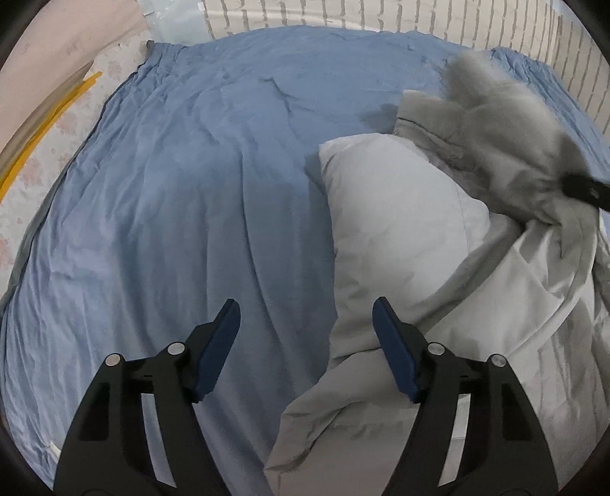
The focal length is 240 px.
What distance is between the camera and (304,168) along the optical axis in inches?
9.91

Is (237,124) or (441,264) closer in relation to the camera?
(441,264)

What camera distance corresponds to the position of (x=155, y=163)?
0.938ft

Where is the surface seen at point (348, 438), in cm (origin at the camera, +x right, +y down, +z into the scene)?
(3.0, 12.0, 11.5)

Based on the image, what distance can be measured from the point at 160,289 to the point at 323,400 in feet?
0.605

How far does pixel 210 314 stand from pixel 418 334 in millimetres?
172

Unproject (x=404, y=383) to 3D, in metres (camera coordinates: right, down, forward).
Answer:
(0.035, 0.045, 0.066)

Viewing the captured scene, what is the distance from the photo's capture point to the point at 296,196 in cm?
23.5

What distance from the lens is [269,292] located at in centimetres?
19.5

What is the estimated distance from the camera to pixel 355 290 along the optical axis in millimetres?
145

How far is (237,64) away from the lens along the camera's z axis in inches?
16.67

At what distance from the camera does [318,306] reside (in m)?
0.180

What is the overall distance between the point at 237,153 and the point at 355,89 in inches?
9.59

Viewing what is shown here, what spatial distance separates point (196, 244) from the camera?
22.3 centimetres

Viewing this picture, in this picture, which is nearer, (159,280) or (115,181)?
(159,280)

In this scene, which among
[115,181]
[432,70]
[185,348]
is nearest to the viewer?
[185,348]

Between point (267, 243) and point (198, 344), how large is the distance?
14.7 centimetres

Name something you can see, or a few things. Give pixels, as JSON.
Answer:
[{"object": "white brick-pattern wall", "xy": [381, 15]}]
